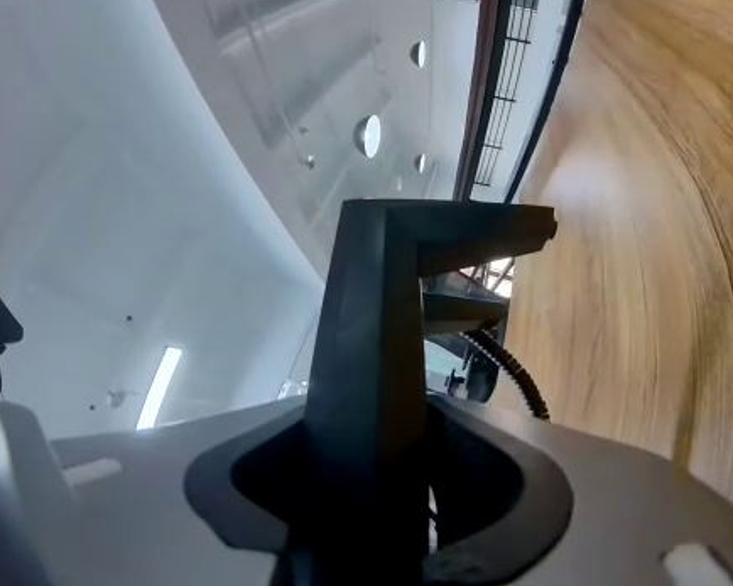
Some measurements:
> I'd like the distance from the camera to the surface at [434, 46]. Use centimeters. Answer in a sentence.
The range from the camera to the surface at [434, 46] is 401.8 centimeters.
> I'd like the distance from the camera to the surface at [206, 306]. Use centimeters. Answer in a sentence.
The range from the camera to the surface at [206, 306] is 292.5 centimeters.
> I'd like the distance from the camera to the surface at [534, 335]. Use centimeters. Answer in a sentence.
The range from the camera to the surface at [534, 335] is 42.4 centimeters.
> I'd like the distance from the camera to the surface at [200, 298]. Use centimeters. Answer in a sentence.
The range from the camera to the surface at [200, 298] is 279.3 centimeters.
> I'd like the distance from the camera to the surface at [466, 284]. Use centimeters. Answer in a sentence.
The range from the camera to the surface at [466, 284] is 129.8 centimeters.
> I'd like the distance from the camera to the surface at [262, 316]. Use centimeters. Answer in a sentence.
The range from the camera to the surface at [262, 316] is 338.9 centimeters.
